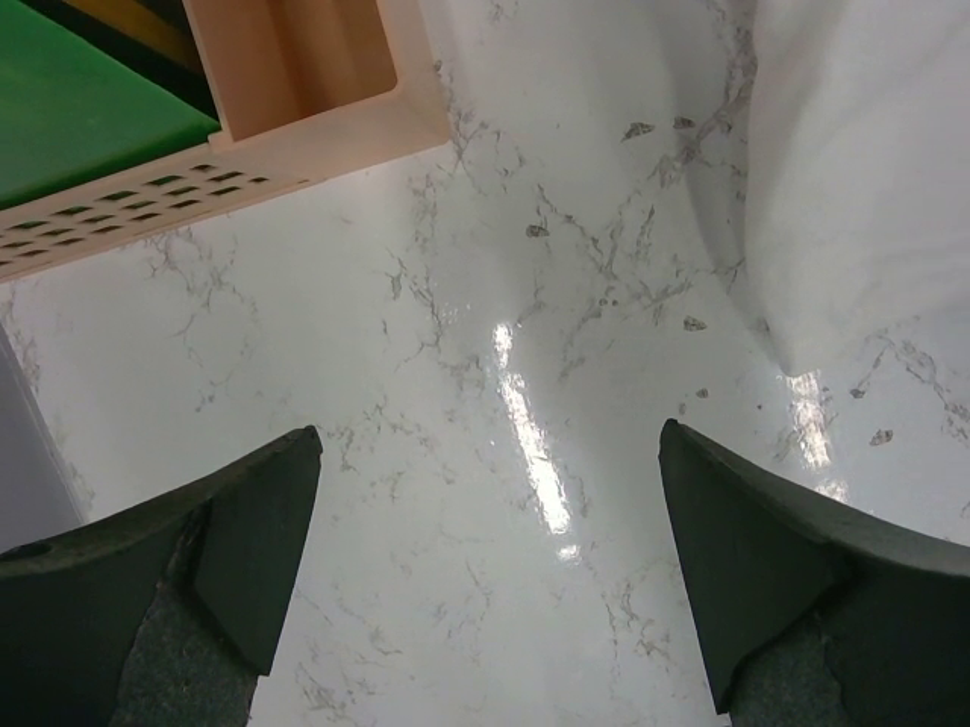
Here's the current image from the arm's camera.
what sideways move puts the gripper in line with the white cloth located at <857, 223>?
Right 5.5 inches
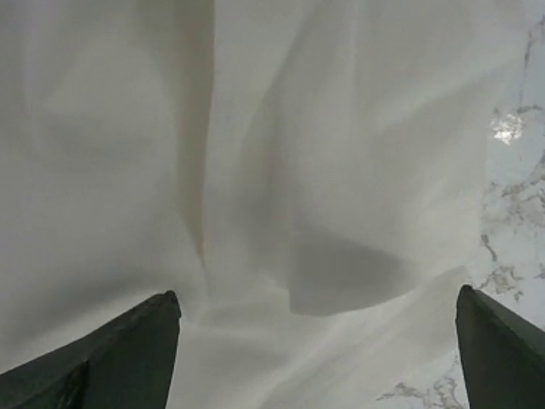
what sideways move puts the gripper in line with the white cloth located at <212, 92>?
Left 1.1 inches
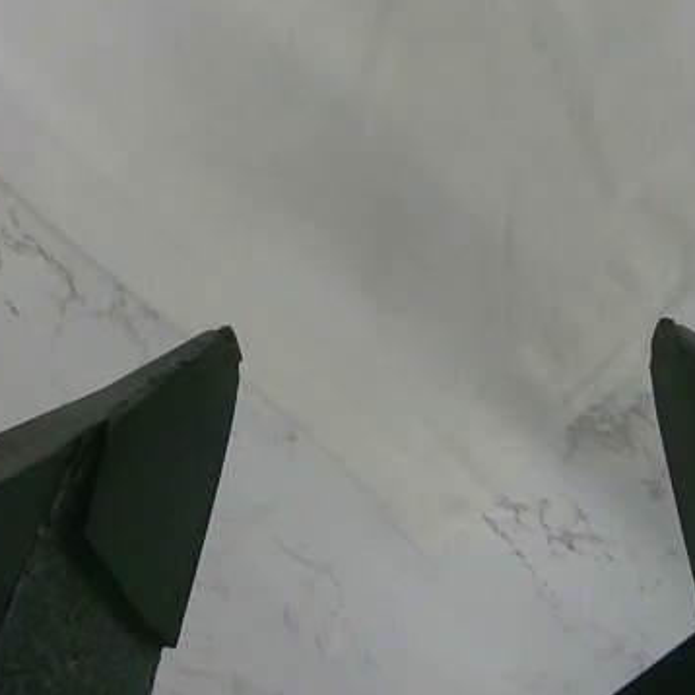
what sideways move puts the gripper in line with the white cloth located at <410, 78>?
Left 0.4 inches
